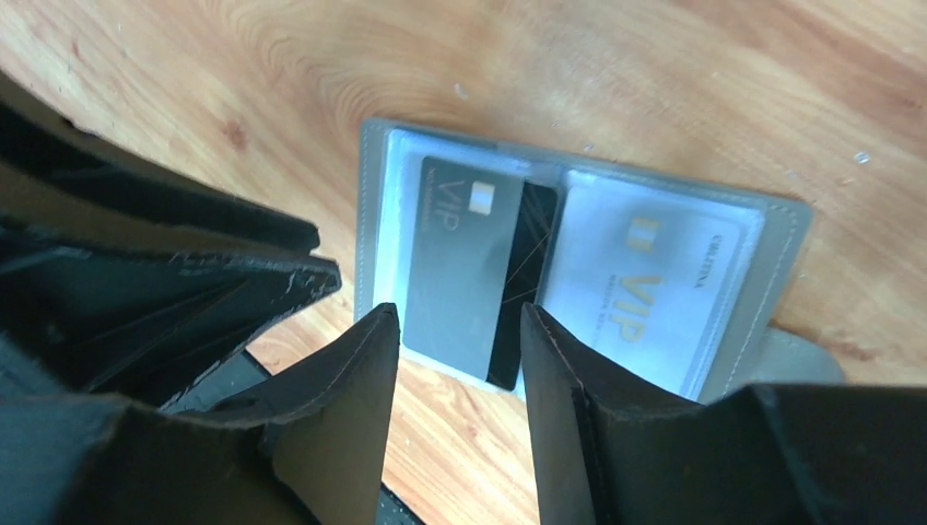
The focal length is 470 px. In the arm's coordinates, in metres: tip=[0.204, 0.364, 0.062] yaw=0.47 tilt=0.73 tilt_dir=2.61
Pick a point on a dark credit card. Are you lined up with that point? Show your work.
Dark credit card: pixel (465, 263)
Going straight down, the gripper lands at: (487, 282)
Error right in the image: about -0.009 m
Error up in the image: about 0.006 m
Image right, in the arm's axes = (cos(yaw), sin(yaw)) = (cos(0.47), sin(0.47)) = (0.892, 0.453)
Image up, in the arm's axes = (-sin(yaw), cos(yaw)) = (-0.453, 0.892)
Move = error right * image right + error up * image up = -0.009 * (0.892, 0.453) + 0.006 * (-0.453, 0.892) = (-0.011, 0.001) m
Target = tip + move = (0.204, 0.364) + (-0.011, 0.001) = (0.193, 0.365) m
Length of the move = sqrt((-0.011)^2 + 0.001^2) = 0.011 m
Lined up (within 0.02 m)? 0.011 < 0.02, so yes
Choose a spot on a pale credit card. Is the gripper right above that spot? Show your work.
Pale credit card: pixel (645, 286)
Going straight down, the gripper lands at: (487, 282)
Error right in the image: about 0.056 m
Error up in the image: about 0.005 m
Image right, in the arm's axes = (cos(yaw), sin(yaw)) = (cos(0.47), sin(0.47)) = (0.892, 0.453)
Image up, in the arm's axes = (-sin(yaw), cos(yaw)) = (-0.453, 0.892)
Move = error right * image right + error up * image up = 0.056 * (0.892, 0.453) + 0.005 * (-0.453, 0.892) = (0.048, 0.030) m
Target = tip + move = (0.204, 0.364) + (0.048, 0.030) = (0.252, 0.394) m
Length of the move = sqrt(0.048^2 + 0.030^2) = 0.057 m
Lined up (within 0.02 m)? 0.057 >= 0.02, so no
